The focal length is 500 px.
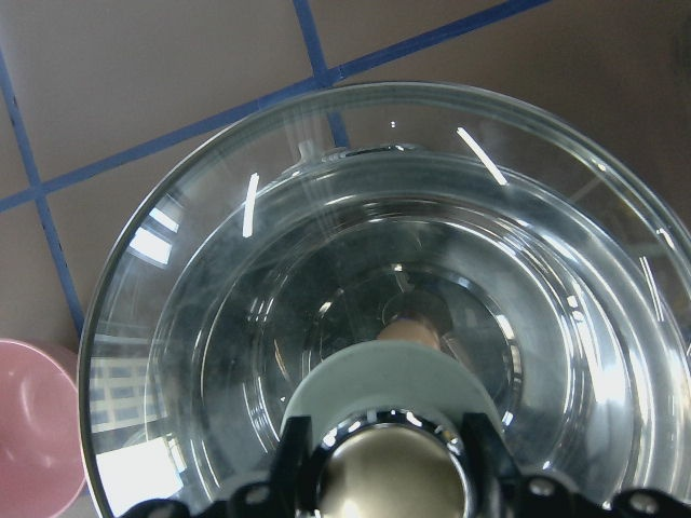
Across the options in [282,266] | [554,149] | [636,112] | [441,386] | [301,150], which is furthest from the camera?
[636,112]

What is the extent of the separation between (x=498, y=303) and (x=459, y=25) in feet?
0.62

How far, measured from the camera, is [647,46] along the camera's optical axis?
0.31m

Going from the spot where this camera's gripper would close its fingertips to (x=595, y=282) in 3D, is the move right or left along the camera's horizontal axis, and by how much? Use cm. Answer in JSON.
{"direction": "right", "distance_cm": 9.2}

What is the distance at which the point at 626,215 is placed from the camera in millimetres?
182

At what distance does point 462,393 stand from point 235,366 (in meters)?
0.14

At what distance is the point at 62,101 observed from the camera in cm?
38.3

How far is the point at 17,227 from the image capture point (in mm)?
394

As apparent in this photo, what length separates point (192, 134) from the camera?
36.6 cm

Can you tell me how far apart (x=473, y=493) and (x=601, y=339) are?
129mm

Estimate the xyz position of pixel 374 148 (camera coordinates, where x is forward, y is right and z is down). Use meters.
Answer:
(0.215, 0.010, -0.046)

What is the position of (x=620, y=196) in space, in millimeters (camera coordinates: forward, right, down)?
(180, 97, -21)

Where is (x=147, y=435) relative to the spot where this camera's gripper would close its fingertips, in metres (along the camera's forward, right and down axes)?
(0.053, -0.098, 0.017)

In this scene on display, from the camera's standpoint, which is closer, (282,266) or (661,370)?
(661,370)

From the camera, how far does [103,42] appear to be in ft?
1.23

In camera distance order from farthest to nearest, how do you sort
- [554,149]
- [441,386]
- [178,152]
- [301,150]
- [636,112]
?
[178,152] → [636,112] → [301,150] → [554,149] → [441,386]

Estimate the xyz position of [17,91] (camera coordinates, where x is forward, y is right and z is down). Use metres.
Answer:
(0.389, -0.263, -0.129)

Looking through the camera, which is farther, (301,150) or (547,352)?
(547,352)

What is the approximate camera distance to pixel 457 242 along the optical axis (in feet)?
0.85

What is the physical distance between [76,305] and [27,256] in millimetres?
57

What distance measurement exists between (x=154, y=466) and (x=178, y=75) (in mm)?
274

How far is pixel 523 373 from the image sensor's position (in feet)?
0.91

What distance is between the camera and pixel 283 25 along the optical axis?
1.152 feet

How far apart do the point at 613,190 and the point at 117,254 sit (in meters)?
0.19

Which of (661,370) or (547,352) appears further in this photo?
(547,352)

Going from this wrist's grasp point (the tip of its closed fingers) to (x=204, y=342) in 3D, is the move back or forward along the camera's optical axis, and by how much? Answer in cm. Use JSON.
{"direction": "forward", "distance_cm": 7.5}

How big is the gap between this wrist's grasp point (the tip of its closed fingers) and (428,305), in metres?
0.13
